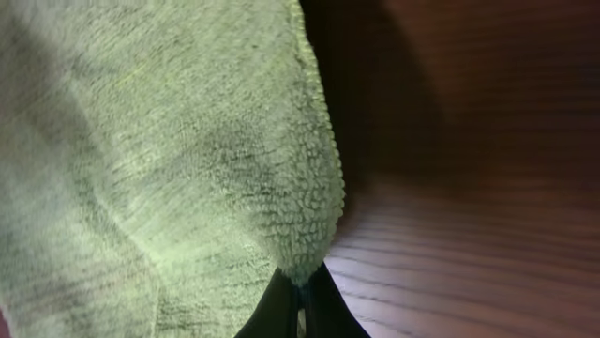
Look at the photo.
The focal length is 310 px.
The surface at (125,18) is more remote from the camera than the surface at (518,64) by 5.0 cm.
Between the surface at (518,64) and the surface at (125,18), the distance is 17.7 cm.
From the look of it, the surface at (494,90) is 10.8 cm from the camera.
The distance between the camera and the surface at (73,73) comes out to 18.0 cm.
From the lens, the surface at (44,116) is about 19.8 cm away.
